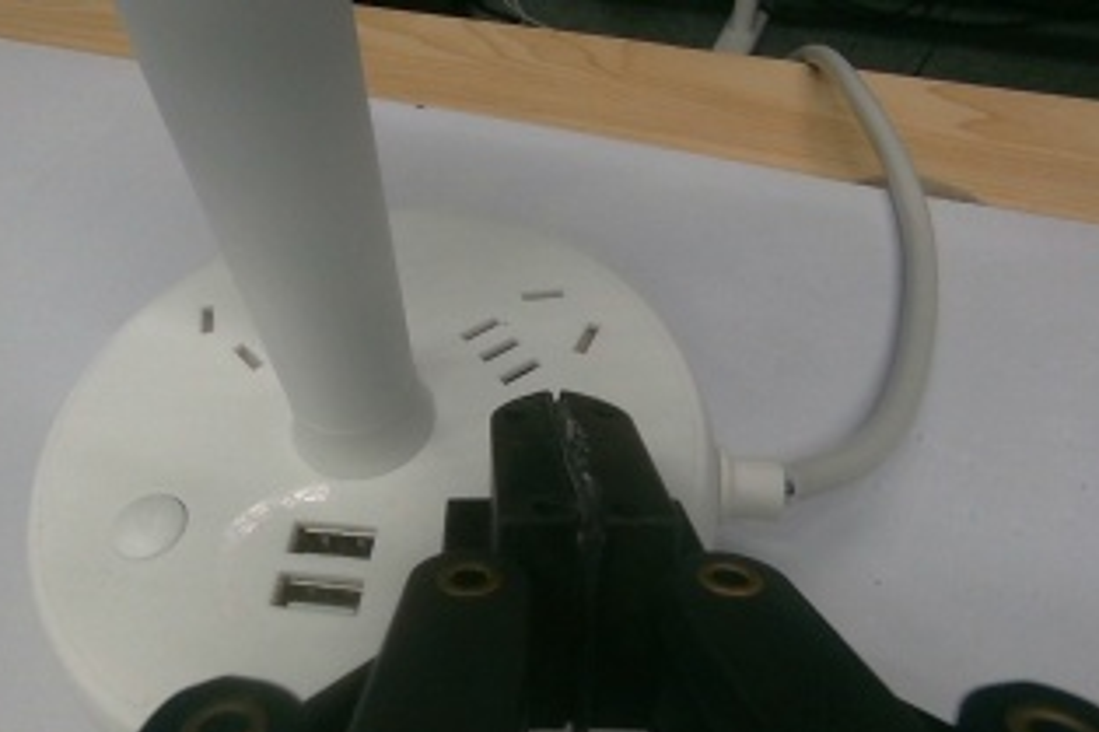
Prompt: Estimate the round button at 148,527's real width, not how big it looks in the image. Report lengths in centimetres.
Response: 1.2 centimetres or so.

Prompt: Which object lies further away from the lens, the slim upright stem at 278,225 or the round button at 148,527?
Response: The round button is farther.

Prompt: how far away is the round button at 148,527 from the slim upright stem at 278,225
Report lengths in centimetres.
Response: 6.0 centimetres

